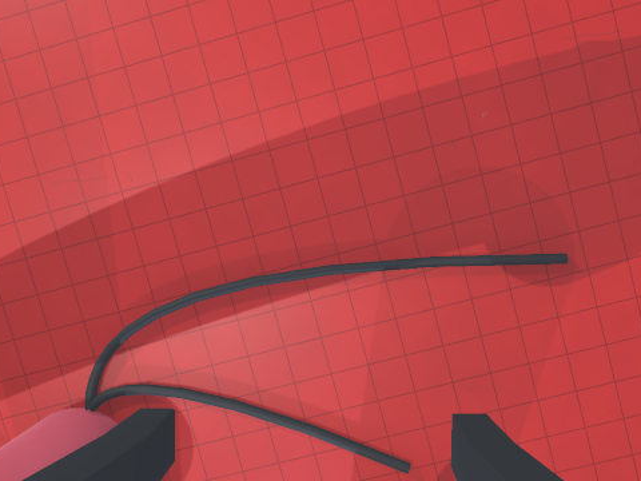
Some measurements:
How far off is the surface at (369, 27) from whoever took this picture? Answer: 28.9 cm.
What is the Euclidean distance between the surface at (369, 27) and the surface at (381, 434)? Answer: 25.0 cm.
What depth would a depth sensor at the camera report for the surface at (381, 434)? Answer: 30.7 cm.
